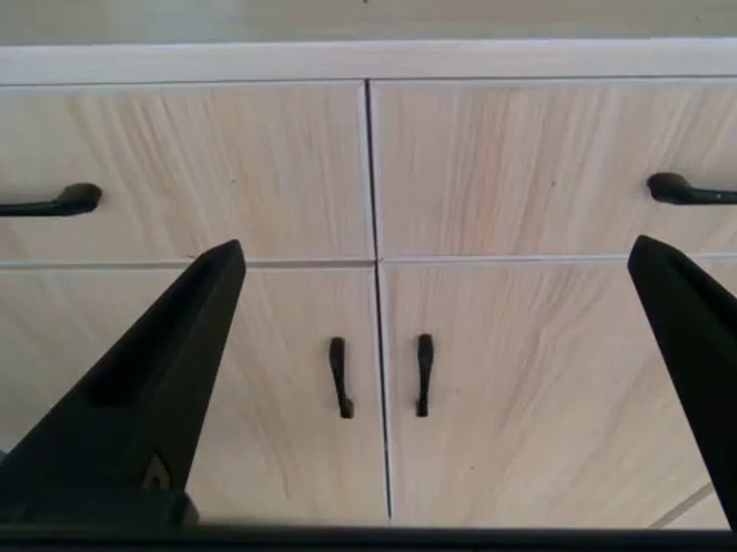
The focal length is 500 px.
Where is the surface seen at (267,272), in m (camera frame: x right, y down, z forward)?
(-0.069, -0.002, 0.359)

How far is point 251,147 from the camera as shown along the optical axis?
0.268m

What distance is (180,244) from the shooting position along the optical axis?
334 millimetres

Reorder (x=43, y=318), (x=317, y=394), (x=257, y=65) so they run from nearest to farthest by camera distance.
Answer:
(x=257, y=65)
(x=43, y=318)
(x=317, y=394)

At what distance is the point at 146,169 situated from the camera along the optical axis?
0.281m

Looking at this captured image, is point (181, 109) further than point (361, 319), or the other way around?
point (361, 319)

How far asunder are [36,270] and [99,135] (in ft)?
0.476

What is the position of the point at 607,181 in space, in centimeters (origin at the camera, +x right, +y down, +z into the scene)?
(14.5, -5.7, 29.3)

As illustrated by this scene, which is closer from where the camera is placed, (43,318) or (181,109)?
(181,109)

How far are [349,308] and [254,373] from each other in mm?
153

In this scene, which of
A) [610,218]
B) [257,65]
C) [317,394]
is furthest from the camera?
[317,394]

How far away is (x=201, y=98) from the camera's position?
0.808ft

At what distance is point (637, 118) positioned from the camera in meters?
0.257

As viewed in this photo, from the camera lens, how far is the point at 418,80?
0.238 meters

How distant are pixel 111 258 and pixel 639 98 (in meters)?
0.334

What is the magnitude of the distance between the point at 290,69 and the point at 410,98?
58mm

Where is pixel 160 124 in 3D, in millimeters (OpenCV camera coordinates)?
(-103, -75, 258)

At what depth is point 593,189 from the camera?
0.298 meters

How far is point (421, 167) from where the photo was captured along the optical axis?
0.919 feet

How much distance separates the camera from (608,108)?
0.250 metres

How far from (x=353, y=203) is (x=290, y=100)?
0.076 meters

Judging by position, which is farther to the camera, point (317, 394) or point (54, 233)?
point (317, 394)

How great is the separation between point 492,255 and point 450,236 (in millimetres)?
38
